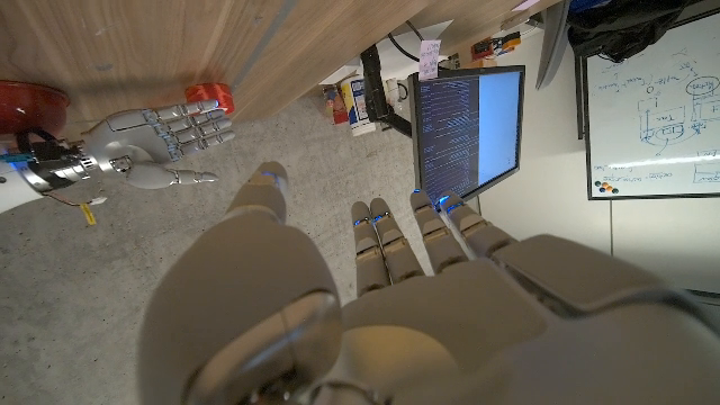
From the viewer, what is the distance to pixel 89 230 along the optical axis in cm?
73.0

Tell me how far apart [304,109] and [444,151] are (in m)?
0.71

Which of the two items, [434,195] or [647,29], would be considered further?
[647,29]

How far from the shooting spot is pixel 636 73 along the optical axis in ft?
4.14

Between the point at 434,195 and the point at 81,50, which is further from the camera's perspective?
the point at 434,195

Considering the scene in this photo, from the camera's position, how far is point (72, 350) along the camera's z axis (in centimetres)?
70.9

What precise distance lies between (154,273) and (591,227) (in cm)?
253.1

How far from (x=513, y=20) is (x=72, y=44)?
1220mm

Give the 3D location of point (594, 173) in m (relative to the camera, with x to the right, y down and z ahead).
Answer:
(1.417, -0.229, 1.514)

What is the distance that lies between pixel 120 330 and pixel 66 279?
19.4 centimetres

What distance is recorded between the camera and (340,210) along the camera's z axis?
1.28 meters

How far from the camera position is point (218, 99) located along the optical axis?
1.736 ft

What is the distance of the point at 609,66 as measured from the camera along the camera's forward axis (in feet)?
4.32

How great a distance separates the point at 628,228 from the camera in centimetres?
165.0

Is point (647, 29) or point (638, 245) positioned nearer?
point (647, 29)

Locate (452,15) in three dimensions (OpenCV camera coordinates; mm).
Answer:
(258, -516, 701)

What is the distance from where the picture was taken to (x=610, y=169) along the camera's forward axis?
1457mm

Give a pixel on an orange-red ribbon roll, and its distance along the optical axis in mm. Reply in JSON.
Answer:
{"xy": [208, 95], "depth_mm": 518}
